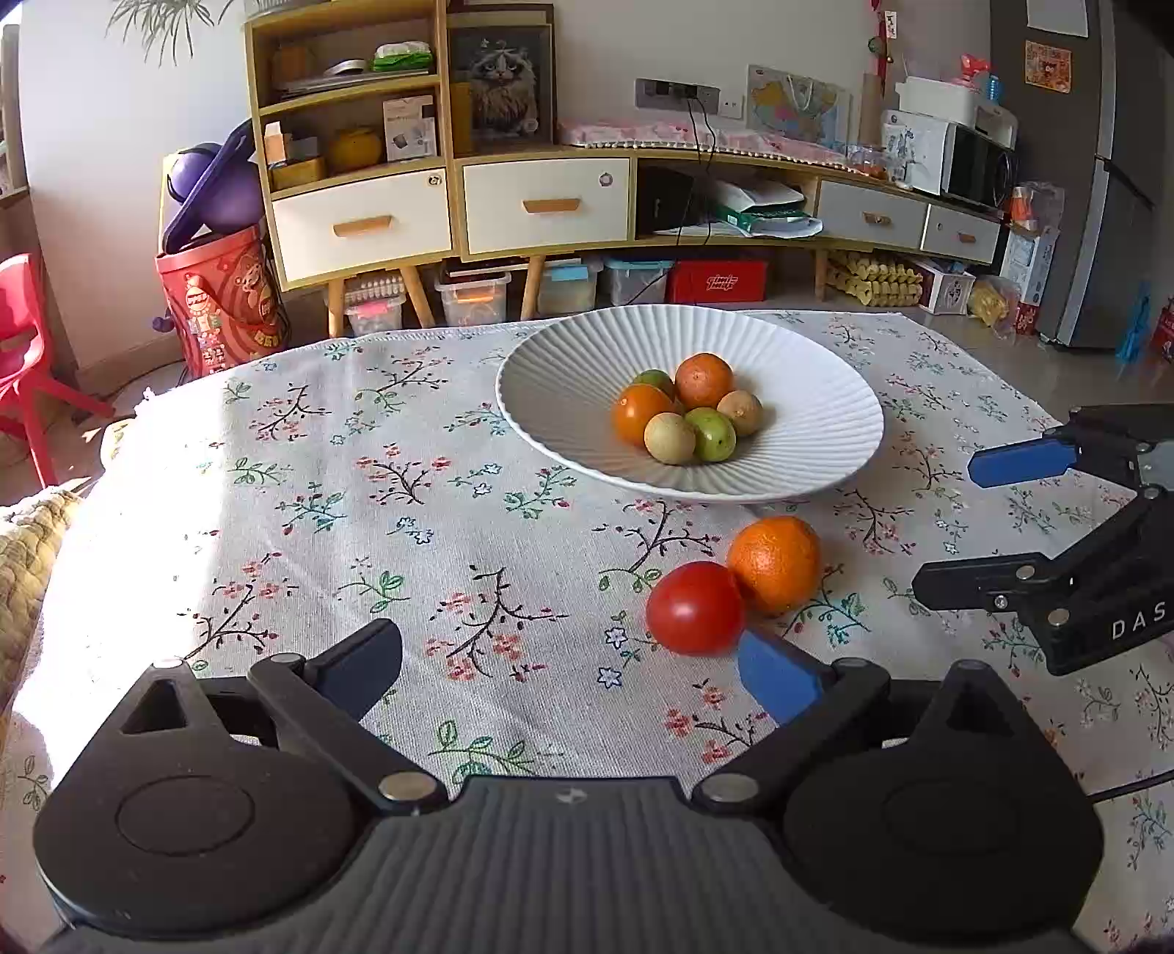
> Moving at the same steady speed straight from the camera, which could the gripper reach last, the red tomato at (695, 614) or the orange tomato at (637, 402)?
The orange tomato.
> If this scene were split into depth-ordered layers for compositing, would the layer for the red tomato at (695, 614) sit above the layer for the orange tomato at (637, 402)?
Yes.
